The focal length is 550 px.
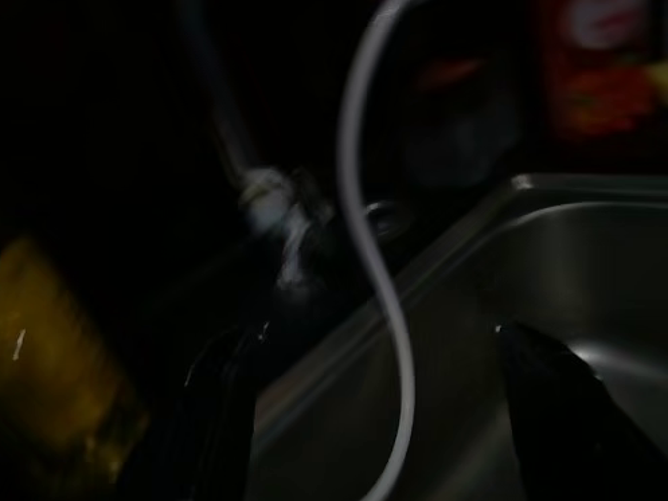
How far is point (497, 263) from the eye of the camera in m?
0.535

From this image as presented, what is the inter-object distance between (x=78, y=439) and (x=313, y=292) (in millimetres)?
210

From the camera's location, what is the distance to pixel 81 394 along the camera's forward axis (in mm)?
354

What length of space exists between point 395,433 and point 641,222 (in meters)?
0.290

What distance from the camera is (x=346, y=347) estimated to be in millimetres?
441

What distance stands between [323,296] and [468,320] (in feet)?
0.488

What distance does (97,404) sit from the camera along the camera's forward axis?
1.185 feet

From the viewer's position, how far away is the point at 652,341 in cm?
54.0

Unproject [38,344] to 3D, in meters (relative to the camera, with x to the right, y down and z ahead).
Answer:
(-0.183, 0.058, 0.336)

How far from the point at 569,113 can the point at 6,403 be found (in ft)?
1.773

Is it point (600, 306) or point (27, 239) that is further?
point (600, 306)

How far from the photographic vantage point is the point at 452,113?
1.733ft

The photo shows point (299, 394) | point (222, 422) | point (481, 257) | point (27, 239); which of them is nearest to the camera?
point (222, 422)

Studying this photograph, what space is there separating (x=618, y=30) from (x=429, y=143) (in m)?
0.195

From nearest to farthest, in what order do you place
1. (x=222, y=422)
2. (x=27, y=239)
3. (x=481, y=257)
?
(x=222, y=422) → (x=27, y=239) → (x=481, y=257)

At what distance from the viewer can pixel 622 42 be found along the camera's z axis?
51.2cm

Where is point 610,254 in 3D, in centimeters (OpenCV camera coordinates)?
(26.5, 0.4, 52.5)

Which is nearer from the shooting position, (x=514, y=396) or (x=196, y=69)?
(x=514, y=396)

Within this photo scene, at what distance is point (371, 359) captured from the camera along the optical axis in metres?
0.446

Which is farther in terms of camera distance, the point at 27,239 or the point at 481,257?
the point at 481,257

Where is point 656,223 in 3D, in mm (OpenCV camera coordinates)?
(287, -24, 489)

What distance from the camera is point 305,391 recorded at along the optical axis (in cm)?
41.6
